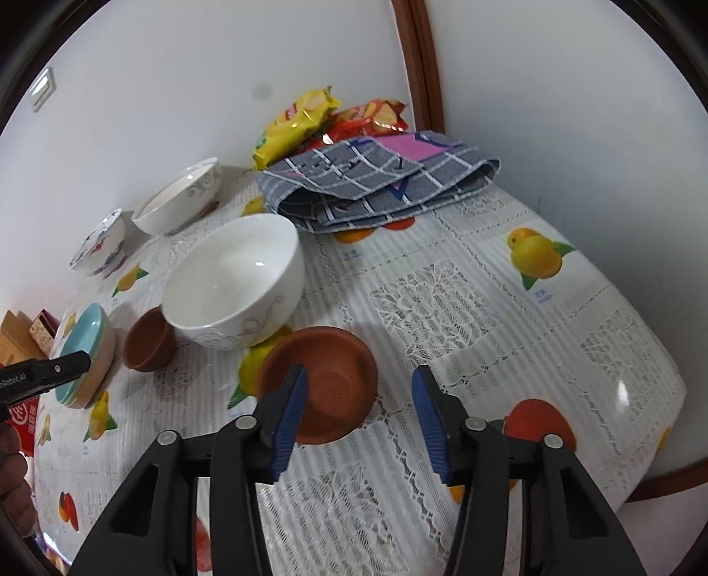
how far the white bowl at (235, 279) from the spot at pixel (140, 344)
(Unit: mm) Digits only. 129
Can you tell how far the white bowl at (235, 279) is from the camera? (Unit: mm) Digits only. 227
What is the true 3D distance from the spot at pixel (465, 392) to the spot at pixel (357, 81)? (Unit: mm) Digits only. 594
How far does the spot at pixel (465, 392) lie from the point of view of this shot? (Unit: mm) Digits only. 152
